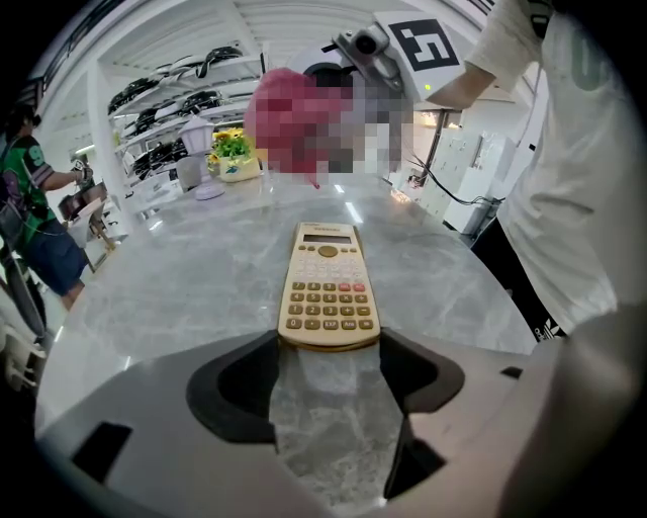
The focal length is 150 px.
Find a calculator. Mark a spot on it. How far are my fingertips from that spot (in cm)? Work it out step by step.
Where the fingertips would meet: at (337, 326), depth ≈ 11.0 cm
Calculator: at (329, 312), depth ≈ 10.3 cm
Ahead = object depth − fingertip depth = 10.3 − 11.0 = -0.7 cm
Right of the fingertips ≈ -0.7 cm
Down from the fingertips ≈ -1.4 cm
Distance = √(ahead² + right² + down²) = √((-0.7)² + (-0.7)² + (-1.4)²) = 1.7 cm
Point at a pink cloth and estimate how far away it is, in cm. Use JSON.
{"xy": [290, 117], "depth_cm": 7.7}
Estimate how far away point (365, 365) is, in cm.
9.1
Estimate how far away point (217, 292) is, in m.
0.124
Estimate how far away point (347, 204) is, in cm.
31.0
